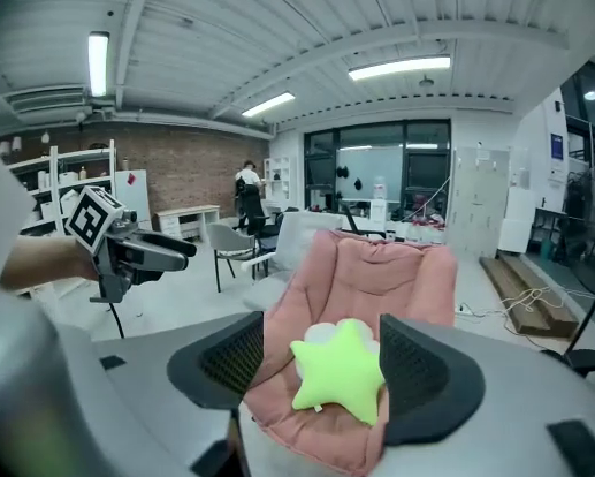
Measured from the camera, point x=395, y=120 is 2.57 m away.
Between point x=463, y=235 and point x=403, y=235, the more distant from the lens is point x=403, y=235.
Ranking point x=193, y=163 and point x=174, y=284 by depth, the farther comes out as point x=193, y=163.
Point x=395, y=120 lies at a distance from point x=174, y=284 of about 4.31 m.
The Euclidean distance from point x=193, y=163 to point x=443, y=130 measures 4.64 m.
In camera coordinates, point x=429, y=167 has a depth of 2.50 m.
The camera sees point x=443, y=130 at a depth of 2.15 m.
